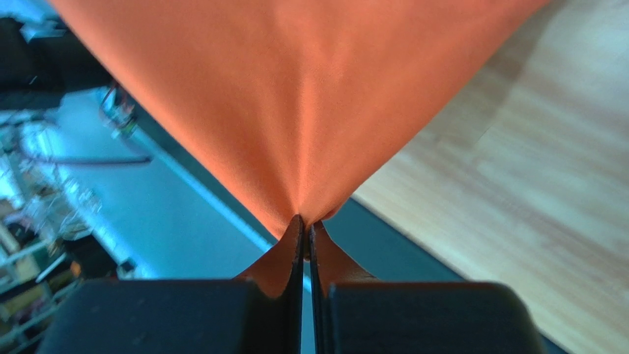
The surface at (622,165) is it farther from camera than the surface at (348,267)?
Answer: yes
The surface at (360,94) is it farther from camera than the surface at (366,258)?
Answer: no
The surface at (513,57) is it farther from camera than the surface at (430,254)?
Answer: no
